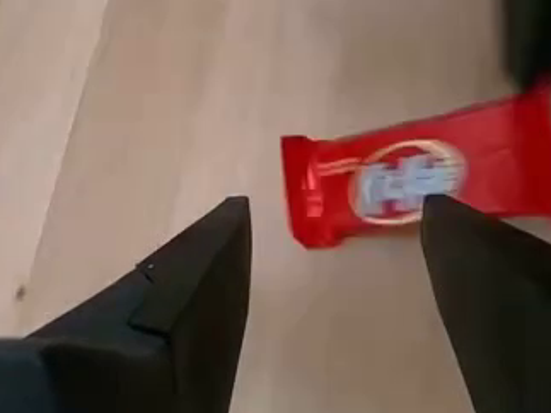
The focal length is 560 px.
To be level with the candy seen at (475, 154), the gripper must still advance 44 mm.
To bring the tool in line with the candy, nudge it right.
